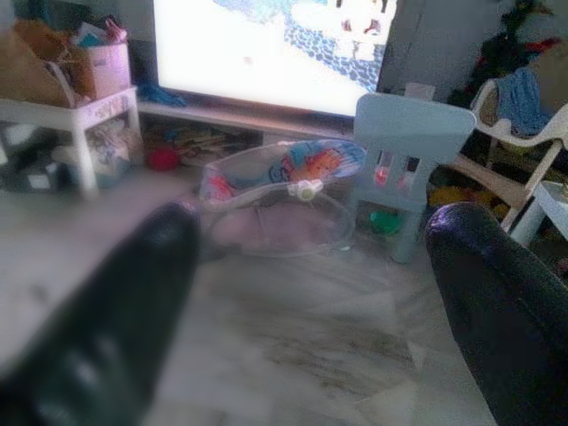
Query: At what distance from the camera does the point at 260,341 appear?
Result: 102.2 cm
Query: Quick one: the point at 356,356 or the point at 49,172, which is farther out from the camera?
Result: the point at 49,172
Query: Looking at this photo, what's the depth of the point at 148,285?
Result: 6.9 cm
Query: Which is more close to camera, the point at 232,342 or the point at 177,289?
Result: the point at 177,289
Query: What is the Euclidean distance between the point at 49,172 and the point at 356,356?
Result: 141.4 cm
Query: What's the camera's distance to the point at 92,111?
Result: 144.6 cm
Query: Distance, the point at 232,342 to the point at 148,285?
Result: 101.3 cm
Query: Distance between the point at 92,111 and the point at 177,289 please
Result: 161.0 cm
